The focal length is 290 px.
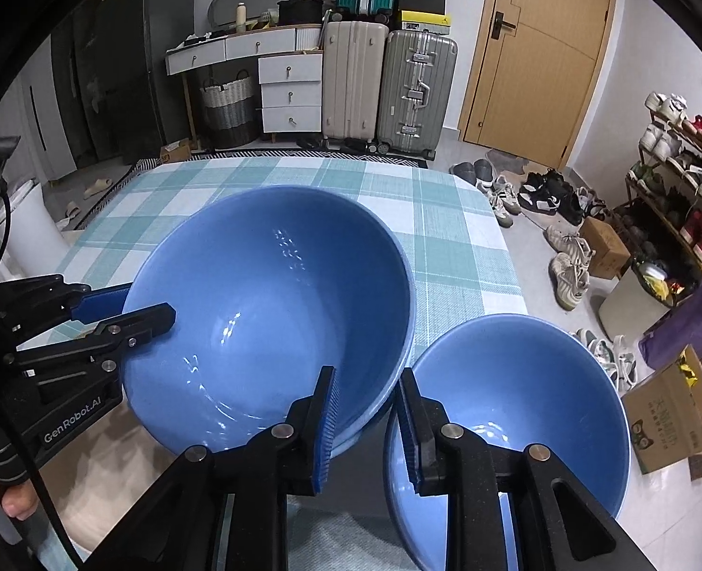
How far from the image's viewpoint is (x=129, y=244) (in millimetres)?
335

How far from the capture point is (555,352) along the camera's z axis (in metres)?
0.177

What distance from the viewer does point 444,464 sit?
6.6 cm

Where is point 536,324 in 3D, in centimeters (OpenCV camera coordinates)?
(13.5, 2.7, 18.0)

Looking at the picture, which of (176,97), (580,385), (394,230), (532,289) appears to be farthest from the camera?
(176,97)

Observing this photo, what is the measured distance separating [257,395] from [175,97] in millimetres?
2340

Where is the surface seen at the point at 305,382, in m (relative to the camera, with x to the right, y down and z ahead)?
(-0.035, 0.072, 0.208)

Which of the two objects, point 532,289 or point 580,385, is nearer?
point 580,385

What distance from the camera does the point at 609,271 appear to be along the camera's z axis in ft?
3.477

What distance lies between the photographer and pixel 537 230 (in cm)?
130.2

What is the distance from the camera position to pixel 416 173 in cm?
50.6

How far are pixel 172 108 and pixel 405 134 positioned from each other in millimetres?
1705

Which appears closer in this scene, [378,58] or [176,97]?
[378,58]

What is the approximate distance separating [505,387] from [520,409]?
26mm

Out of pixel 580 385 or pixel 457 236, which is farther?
pixel 457 236

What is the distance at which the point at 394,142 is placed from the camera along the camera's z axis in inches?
64.88

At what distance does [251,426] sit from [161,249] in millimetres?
143

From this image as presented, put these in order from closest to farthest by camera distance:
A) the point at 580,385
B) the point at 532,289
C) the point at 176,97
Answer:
the point at 580,385
the point at 532,289
the point at 176,97

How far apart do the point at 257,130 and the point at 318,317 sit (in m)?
2.079

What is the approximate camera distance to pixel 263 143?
1.775 meters

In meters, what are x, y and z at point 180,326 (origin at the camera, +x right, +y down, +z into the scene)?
(-0.131, 0.030, 0.193)

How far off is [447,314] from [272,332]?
0.607ft

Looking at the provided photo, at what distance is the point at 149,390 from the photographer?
0.141 m
